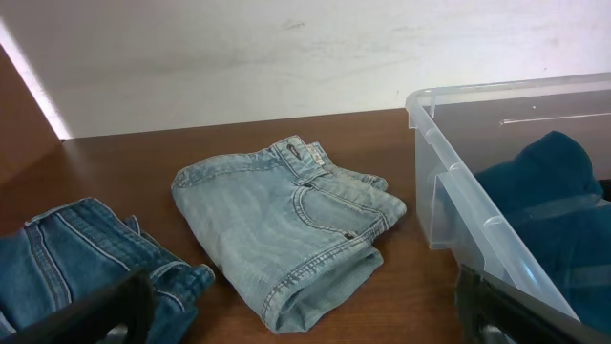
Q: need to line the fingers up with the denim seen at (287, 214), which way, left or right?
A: left
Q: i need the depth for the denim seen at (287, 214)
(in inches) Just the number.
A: 13.1
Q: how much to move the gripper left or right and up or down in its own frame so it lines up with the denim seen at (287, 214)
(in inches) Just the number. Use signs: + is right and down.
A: [-0.8, 4.5]
